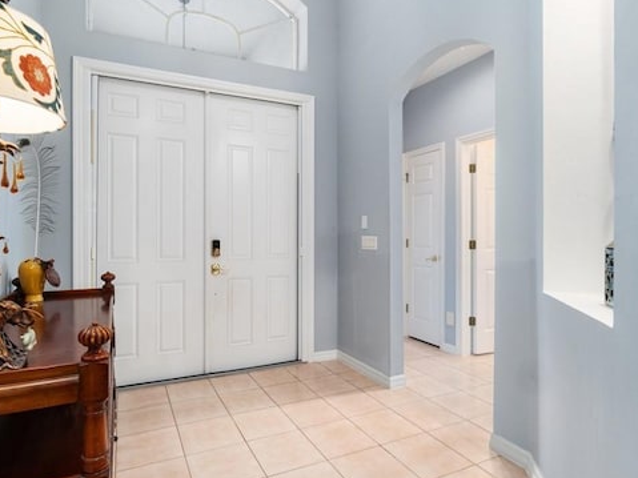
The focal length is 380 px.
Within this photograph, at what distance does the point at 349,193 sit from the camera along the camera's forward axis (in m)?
3.35

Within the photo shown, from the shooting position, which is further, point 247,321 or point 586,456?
point 247,321

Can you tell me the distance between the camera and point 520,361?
1.99 metres

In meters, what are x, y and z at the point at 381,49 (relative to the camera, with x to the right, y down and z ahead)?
(0.47, -1.47, 2.96)

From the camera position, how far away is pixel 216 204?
304 cm

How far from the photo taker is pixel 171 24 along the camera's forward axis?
288cm

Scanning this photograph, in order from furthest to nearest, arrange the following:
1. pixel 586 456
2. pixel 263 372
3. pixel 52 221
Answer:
pixel 263 372
pixel 52 221
pixel 586 456

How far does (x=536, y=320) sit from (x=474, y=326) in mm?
2064

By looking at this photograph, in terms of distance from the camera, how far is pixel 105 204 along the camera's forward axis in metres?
2.65

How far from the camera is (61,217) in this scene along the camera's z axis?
2.46 meters

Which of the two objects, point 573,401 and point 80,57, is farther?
point 80,57

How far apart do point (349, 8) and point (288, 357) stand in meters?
3.15

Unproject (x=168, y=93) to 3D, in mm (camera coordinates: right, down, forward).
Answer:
(-1190, -1140, 2849)

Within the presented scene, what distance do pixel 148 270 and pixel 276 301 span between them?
1.11 metres

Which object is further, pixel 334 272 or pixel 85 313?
pixel 334 272

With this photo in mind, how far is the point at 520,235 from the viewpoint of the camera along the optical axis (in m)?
1.95

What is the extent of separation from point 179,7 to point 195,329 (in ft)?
8.52

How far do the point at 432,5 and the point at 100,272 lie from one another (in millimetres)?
2922

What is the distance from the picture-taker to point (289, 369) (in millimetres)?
3234

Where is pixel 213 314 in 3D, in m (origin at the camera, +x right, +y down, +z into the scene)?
(-0.88, 0.63, 3.06)

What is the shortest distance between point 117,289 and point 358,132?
2.29 meters

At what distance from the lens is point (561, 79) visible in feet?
5.65

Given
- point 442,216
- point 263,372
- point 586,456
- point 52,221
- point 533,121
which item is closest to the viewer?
point 586,456
